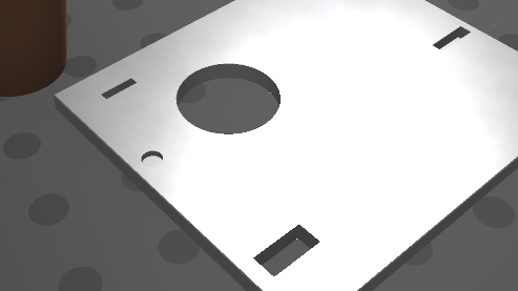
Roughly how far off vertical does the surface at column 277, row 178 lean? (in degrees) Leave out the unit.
90
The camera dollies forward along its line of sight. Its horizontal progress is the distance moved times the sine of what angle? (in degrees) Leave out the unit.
44
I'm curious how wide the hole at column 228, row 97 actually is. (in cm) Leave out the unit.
5.1
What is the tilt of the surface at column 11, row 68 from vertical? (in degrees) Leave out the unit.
7
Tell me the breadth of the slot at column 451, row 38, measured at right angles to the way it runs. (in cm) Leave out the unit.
0.7
